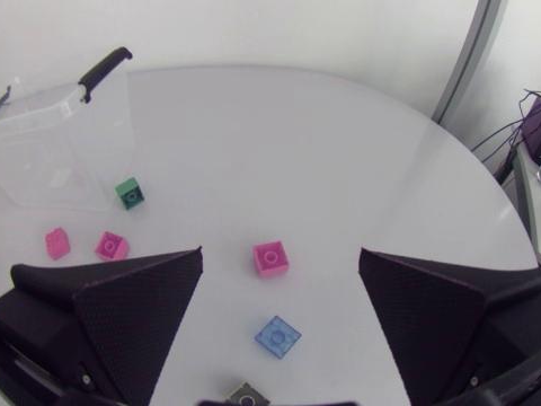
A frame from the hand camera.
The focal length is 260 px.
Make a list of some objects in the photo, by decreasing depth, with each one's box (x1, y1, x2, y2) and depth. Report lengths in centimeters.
1. green toy block: [116, 177, 144, 210]; 29.0 cm
2. pink toy block: [252, 241, 289, 277]; 27.1 cm
3. pink toy block: [95, 231, 128, 262]; 24.5 cm
4. blue toy block: [255, 316, 301, 359]; 20.7 cm

